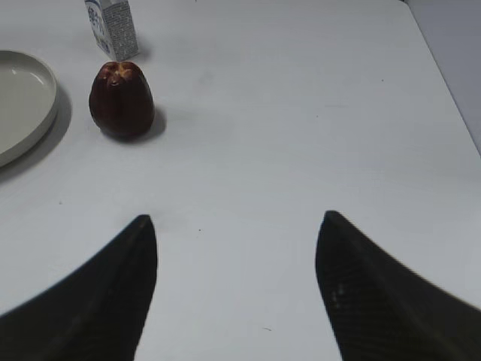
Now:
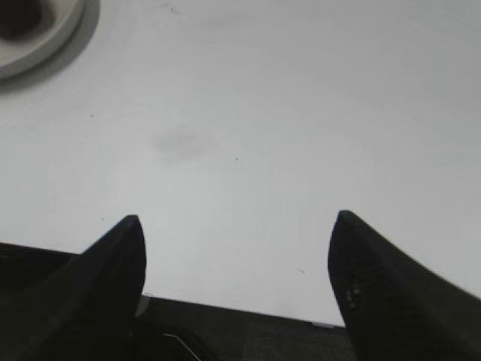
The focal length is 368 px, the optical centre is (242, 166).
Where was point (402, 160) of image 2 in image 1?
hidden
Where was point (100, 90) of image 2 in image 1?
[68, 184]
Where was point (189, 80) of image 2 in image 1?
[151, 169]
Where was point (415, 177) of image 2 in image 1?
hidden
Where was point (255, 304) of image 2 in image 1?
out of view
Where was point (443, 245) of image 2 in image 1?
hidden
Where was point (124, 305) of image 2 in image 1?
on the gripper
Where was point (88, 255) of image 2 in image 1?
on the gripper
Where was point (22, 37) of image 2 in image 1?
out of view
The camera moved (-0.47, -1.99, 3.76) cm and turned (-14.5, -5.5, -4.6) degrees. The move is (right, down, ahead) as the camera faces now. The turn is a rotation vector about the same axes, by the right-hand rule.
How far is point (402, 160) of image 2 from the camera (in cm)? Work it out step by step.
Match in image 1: hidden, so can't triangulate
Depth by eye ≈ 28.7 cm
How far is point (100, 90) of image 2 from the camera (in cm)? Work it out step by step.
Match in image 1: (68, 184)
Lens distortion: small
Without the rotation = (68, 184) rotated by (14.5, 5.5, 4.6) degrees = (109, 78)
Parallax in y = 78 − 90 = -12 px
Pixels from centre = 78 − 166 = -88 px
Depth = (focal length × move down − pixels from centre × move ahead) ÷ parallax = (368 × (-1.99) − (-88) × 3.76) ÷ (-12) = (-732.32 − (-330.88)) ÷ (-12) = -401.44 ÷ (-12) = 33.5 cm
